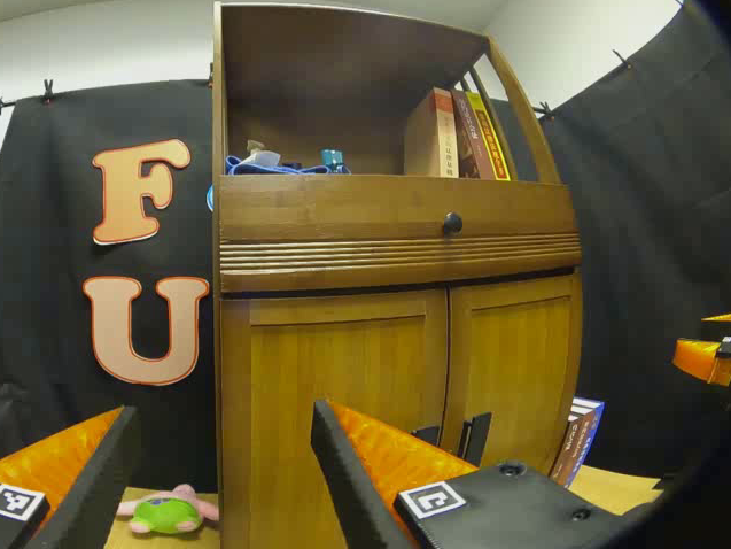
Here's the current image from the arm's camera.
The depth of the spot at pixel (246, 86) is 72.6 cm.
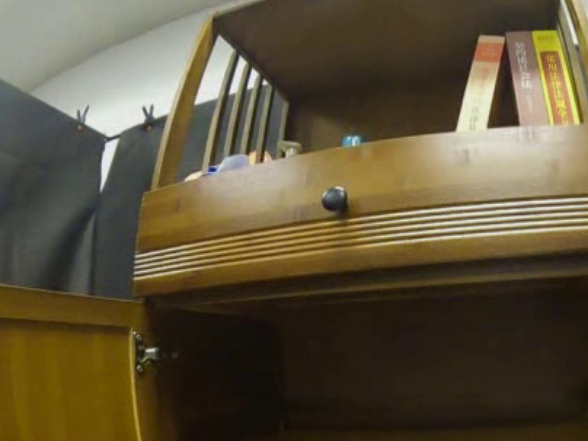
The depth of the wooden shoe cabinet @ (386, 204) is 45.6 cm.
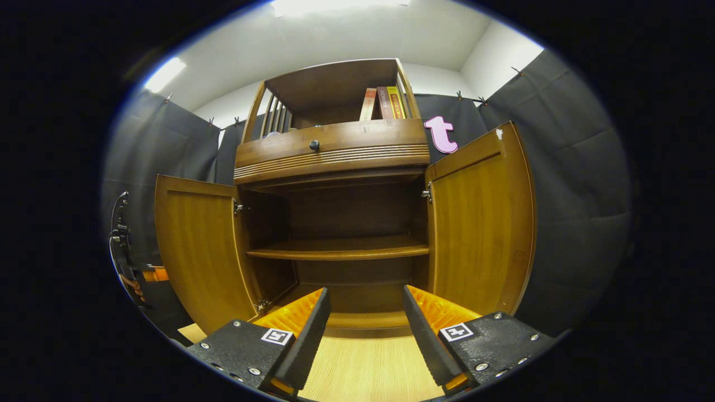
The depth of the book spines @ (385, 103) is 60.4 cm.
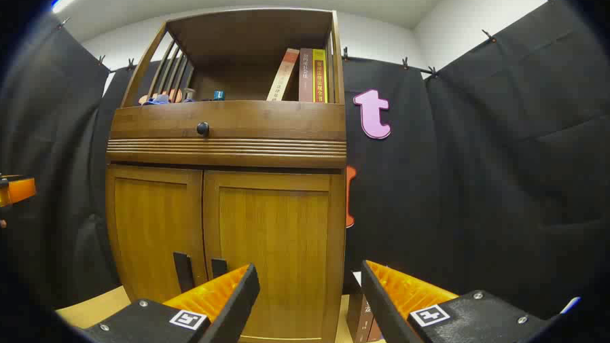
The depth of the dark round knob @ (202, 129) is 38.5 cm.
